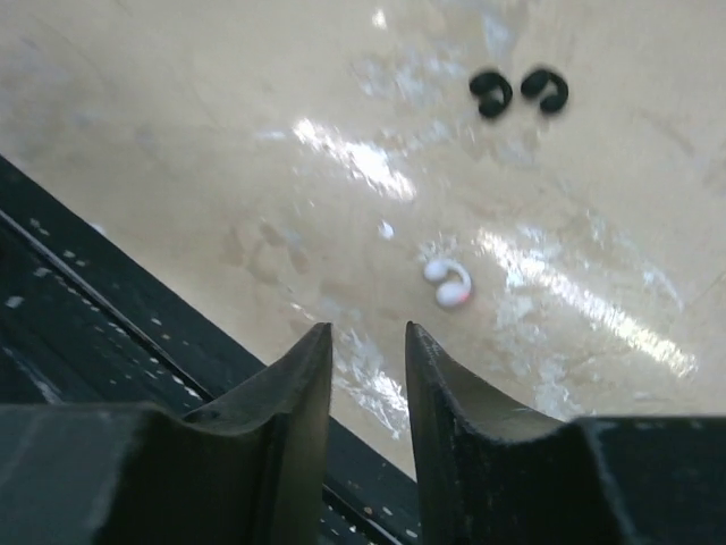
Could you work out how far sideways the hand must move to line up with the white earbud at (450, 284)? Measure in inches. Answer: Right by 1.7 inches.
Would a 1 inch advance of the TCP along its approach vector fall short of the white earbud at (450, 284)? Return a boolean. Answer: True
